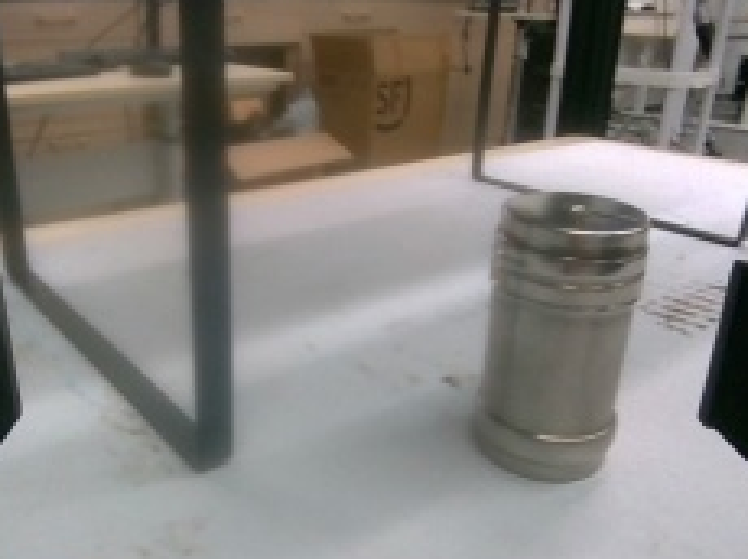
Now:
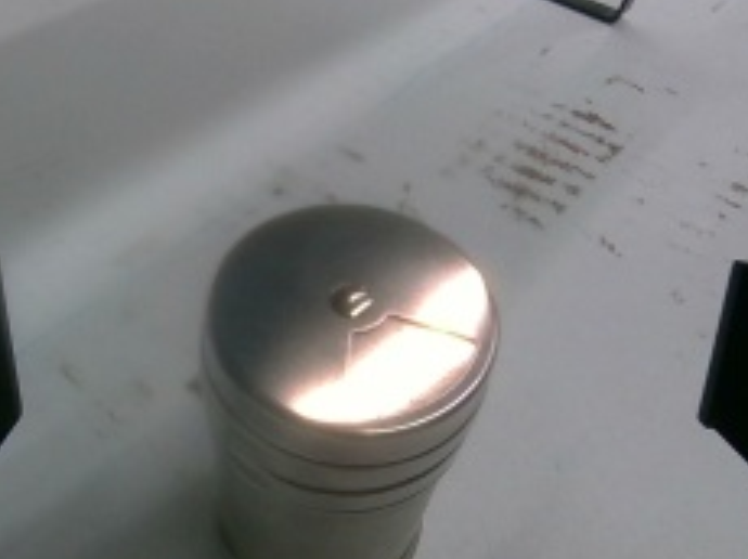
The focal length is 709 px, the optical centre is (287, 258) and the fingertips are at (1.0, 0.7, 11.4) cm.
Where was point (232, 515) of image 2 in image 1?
[499, 368]
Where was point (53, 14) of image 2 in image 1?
[324, 225]
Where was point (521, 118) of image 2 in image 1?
[668, 286]
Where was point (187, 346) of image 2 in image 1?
[437, 363]
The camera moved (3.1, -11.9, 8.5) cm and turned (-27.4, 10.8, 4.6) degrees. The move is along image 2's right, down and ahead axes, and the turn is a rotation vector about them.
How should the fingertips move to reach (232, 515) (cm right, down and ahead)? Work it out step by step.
Match in image 1: (499, 368)
Lens distortion: small
Without the rotation = (499, 368) rotated by (27.4, -10.8, -4.6) degrees = (358, 9)
Parallax in y = 9 - 515 = -506 px
Pixels from centre = 9 - 258 = -249 px
Depth = (focal length * move down - pixels from centre * move ahead) / parallax = (709 * (-11.9) - (-249) * 8.5) / (-506) = (-8437.1 - (-2116.5)) / (-506) = -6320.6 / (-506) = 12.5 cm
Right of the camera = (x - centre x) * depth / focal length = (232 - 287) * 12.5 / 709 = -1.0 cm
Down from the camera = (y - centre y) * depth / focal length = (515 - 258) * 12.5 / 709 = 4.5 cm
Offset = (right, down, depth) - fingertips = (-1.0, 4.5, 12.5) - (1.0, 0.7, 11.4) = (-2.0, 3.8, 1.1) cm
Between the fingers? no
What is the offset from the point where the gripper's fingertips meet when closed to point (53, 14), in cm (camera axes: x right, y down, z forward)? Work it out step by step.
Match in image 1: (324, 225)
Lens distortion: small
Without the rotation = (324, 225) rotated by (27.4, -10.8, -4.6) degrees = (164, -153)
Parallax in y = -153 - 14 = -167 px
Pixels from centre = -153 - 258 = -411 px
Depth = (focal length * move down - pixels from centre * move ahead) / parallax = (709 * (-11.9) - (-411) * 8.5) / (-167) = (-8437.1 - (-3493.5)) / (-167) = -4943.6 / (-167) = 29.6 cm
Right of the camera = (x - centre x) * depth / focal length = (53 - 287) * 29.6 / 709 = -9.8 cm
Down from the camera = (y - centre y) * depth / focal length = (14 - 258) * 29.6 / 709 = -10.2 cm
Offset = (right, down, depth) - fingertips = (-9.8, -10.2, 29.6) - (1.0, 0.7, 11.4) = (-10.8, -10.9, 18.2) cm
Between the fingers? no
